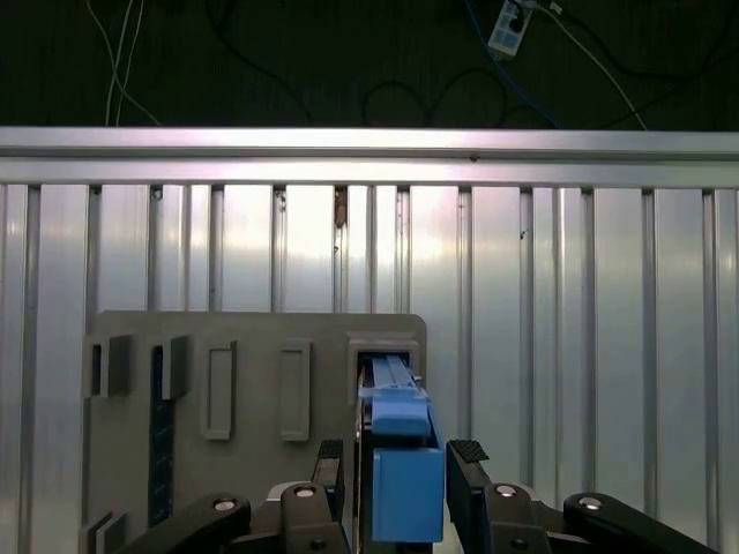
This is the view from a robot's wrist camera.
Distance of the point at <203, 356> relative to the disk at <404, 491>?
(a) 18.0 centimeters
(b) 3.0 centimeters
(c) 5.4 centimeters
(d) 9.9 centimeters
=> a
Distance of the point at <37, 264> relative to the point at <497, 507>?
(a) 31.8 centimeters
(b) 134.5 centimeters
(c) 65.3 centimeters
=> a
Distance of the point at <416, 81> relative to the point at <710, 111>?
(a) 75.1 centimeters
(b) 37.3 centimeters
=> a
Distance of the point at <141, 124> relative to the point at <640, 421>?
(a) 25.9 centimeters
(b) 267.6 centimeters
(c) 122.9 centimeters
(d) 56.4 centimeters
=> c
